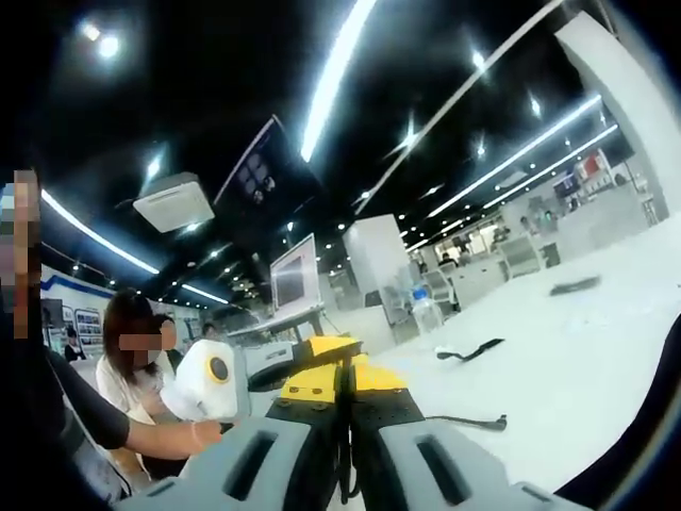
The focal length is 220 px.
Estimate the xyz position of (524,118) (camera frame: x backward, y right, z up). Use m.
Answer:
(-2.675, 3.180, 2.561)

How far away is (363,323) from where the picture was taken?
203.9cm

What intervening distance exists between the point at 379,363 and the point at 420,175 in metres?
4.343

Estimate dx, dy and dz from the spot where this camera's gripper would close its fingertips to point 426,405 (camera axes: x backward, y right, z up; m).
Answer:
(-0.118, 0.088, -0.146)

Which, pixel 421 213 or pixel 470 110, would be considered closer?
pixel 470 110

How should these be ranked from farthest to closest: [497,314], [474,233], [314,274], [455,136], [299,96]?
1. [474,233]
2. [455,136]
3. [299,96]
4. [314,274]
5. [497,314]

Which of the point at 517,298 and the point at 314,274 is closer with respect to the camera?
the point at 517,298

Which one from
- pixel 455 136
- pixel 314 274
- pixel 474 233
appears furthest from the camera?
pixel 474 233

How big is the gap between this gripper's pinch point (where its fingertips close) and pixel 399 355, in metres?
0.442

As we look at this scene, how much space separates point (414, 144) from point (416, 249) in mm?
2663

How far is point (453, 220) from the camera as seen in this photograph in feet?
16.221

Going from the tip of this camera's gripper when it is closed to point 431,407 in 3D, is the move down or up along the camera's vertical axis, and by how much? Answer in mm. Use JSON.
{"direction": "down", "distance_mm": 143}

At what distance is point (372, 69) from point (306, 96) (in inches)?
29.61

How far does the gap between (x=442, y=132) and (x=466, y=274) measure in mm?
2285

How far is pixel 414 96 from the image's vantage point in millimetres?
2214

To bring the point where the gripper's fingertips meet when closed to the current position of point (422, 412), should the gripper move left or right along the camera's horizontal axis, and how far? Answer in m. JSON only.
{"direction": "right", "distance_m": 0.079}

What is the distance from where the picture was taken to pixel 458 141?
3320 mm

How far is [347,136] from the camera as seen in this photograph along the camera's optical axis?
2722 mm

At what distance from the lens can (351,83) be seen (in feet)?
6.195

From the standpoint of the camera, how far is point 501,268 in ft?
6.933

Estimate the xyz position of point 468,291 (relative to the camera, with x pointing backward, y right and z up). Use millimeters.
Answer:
(-2572, 1466, -442)

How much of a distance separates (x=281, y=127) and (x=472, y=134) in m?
3.858

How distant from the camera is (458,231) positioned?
4.929 metres

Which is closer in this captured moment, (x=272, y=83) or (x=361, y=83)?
(x=272, y=83)

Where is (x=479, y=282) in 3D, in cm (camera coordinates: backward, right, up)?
(-240.6, 152.3, -31.8)

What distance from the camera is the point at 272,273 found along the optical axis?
38.60 inches

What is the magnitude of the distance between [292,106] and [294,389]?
2534mm
